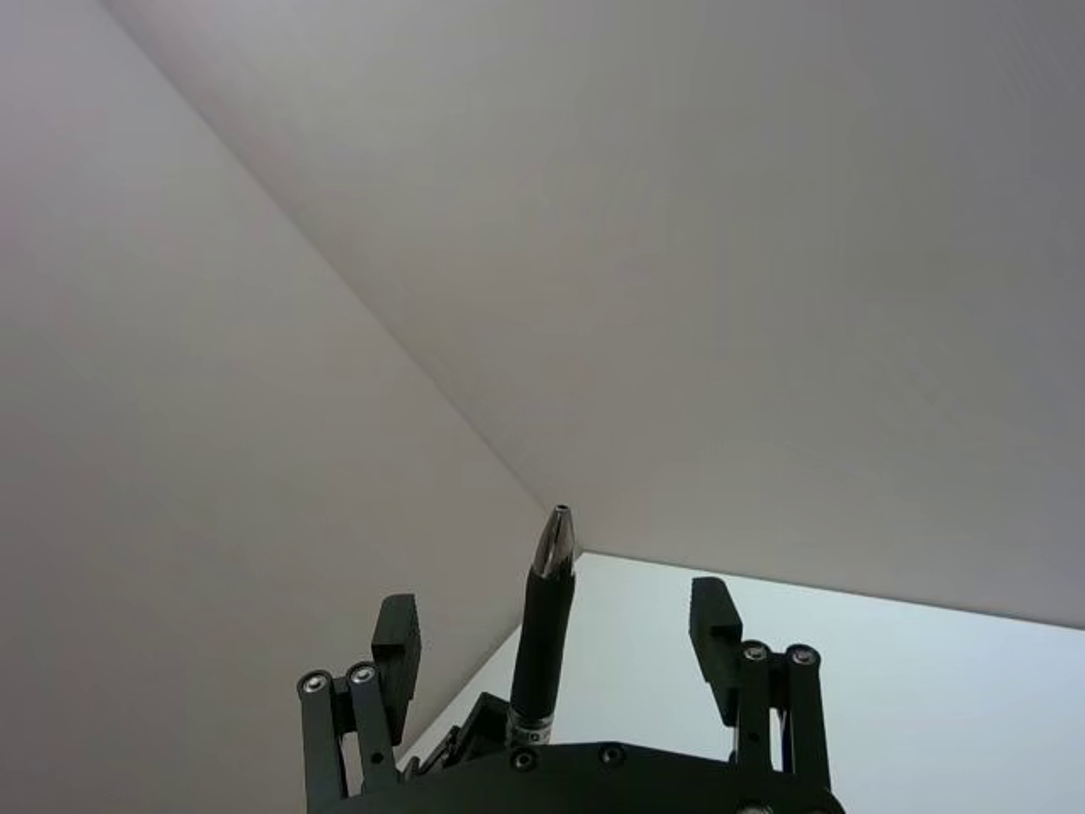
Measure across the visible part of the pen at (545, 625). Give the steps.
True size ≈ 1.1 cm
Endpoints: (523, 622), (567, 629)
Size in pixels = √((567 - 523)² + (629 - 622)²) = 45 px
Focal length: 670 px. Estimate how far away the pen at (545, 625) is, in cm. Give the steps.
Distance from the camera = focal length × true size / size in pixels = 670 × 1.1 / 45 = 16.4 cm
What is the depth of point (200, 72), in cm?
65.6
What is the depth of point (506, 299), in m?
0.554
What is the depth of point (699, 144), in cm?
30.7
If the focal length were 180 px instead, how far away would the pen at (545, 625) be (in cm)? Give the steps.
Distance from the camera = focal length × true size / size in pixels = 180 × 1.1 / 45 = 4.4 cm
